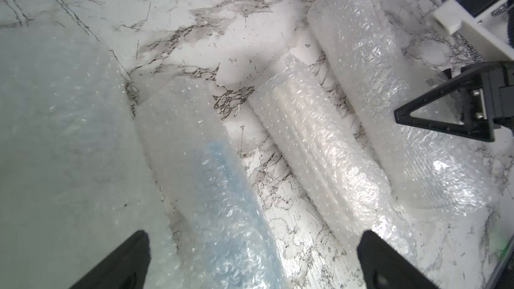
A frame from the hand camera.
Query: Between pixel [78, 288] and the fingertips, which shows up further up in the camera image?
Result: In the camera image, the fingertips appear further up.
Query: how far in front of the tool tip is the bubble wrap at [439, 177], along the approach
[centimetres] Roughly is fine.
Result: 12 cm more.
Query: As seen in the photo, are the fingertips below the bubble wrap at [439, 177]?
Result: Yes.
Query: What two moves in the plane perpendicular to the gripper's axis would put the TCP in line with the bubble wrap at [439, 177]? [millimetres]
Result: It's 211 mm to the right and 75 mm down.
